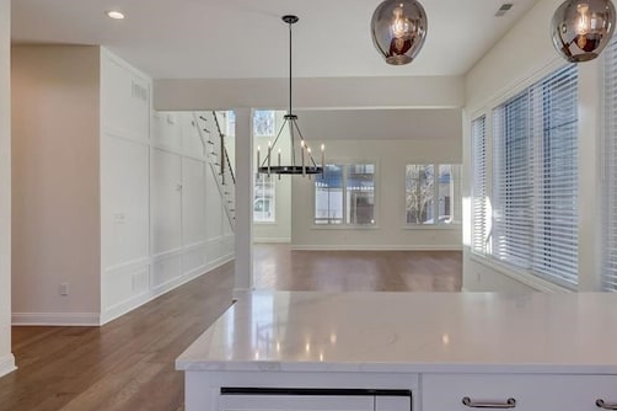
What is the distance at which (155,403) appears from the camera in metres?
2.85

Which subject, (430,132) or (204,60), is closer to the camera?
(204,60)

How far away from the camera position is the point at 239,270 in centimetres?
590

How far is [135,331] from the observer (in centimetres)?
443

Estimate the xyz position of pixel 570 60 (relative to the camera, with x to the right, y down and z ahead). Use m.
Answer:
(1.14, -0.63, 1.76)

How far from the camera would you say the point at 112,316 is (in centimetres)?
490

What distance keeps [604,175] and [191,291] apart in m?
5.42

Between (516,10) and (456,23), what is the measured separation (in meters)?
0.53

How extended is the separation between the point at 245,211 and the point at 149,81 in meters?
2.14

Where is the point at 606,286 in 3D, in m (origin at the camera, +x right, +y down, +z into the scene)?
(1.90, 0.51, 2.56)

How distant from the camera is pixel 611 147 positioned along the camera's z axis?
8.26 feet

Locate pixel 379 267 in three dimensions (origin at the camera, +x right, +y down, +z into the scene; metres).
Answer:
(1.44, 1.25, 8.44)

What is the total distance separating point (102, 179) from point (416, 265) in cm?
618

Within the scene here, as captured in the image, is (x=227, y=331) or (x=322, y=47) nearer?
(x=227, y=331)

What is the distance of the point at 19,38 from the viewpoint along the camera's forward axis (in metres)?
4.42

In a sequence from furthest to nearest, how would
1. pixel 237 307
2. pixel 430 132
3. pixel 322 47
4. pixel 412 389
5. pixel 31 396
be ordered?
pixel 430 132
pixel 322 47
pixel 31 396
pixel 237 307
pixel 412 389

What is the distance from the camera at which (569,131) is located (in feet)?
9.97

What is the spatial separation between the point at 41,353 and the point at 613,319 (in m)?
4.26

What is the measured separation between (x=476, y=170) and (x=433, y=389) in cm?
473

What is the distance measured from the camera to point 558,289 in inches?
124

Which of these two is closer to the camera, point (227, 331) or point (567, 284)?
point (227, 331)

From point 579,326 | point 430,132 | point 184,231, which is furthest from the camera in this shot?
point 430,132

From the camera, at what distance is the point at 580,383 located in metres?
1.07
